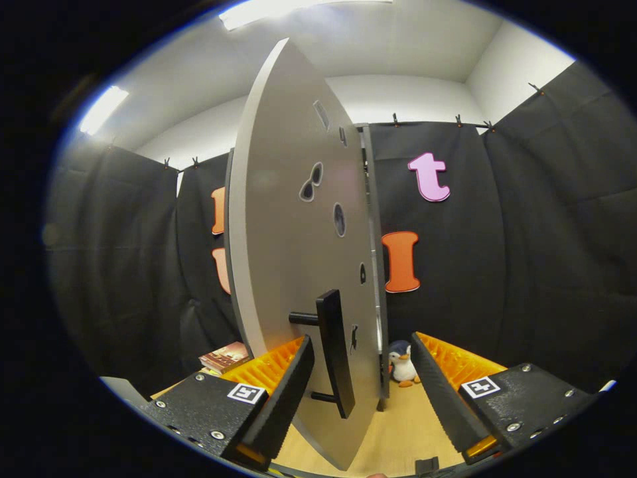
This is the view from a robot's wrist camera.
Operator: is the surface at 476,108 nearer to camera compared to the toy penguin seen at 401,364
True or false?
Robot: false
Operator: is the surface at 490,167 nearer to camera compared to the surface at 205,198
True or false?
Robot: true
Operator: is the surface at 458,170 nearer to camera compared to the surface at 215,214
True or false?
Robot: true
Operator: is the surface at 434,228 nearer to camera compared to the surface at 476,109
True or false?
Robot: true
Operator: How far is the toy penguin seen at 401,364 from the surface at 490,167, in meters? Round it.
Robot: 1.14
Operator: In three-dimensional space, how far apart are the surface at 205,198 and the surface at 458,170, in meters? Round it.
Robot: 1.42
